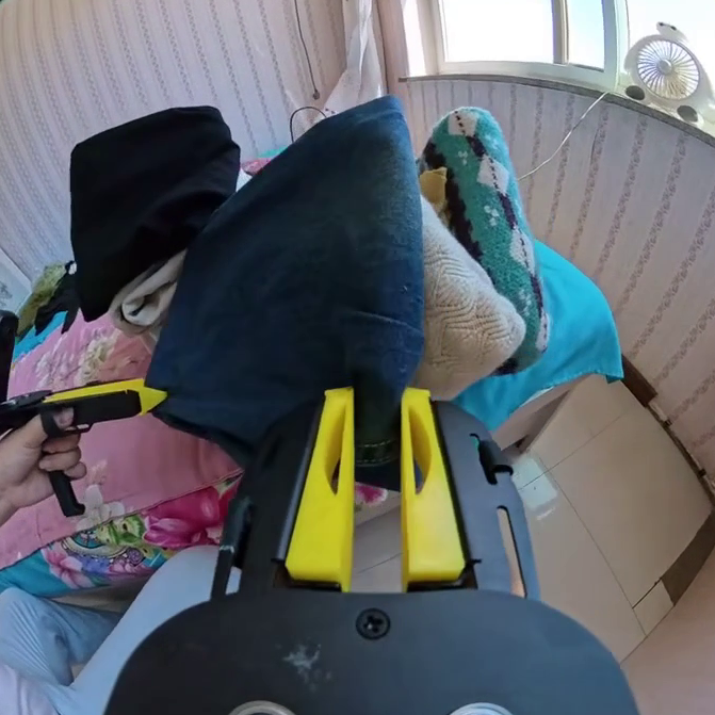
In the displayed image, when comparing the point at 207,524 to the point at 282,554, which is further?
the point at 207,524

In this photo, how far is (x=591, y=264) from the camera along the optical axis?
36.68 inches

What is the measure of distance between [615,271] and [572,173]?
1.328 feet

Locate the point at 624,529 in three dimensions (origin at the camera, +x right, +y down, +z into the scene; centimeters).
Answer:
(91.8, 56.3, 64.5)

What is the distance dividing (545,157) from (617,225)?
415mm

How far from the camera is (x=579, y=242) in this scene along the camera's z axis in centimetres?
95.0

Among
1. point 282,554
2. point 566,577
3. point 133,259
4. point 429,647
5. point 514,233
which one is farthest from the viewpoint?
point 566,577

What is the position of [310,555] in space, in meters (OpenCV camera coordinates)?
(-0.011, 0.044, 0.057)

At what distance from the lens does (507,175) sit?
0.262m

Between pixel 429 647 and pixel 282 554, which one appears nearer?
pixel 429 647

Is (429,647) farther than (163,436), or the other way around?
(163,436)

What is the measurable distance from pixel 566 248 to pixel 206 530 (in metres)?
1.473

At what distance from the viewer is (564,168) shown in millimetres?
859

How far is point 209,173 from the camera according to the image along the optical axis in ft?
1.262

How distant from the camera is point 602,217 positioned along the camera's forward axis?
2.602 feet

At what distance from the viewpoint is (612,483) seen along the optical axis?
758 millimetres

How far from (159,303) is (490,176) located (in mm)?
466

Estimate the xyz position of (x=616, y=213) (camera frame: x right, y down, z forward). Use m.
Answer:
(0.878, -0.531, 0.728)

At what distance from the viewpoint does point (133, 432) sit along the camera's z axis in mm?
432

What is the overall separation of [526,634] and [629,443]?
4.326 ft

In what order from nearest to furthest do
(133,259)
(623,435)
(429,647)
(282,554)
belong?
(429,647), (282,554), (133,259), (623,435)

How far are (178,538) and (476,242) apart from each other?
1.828ft

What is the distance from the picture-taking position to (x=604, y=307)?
0.424 meters
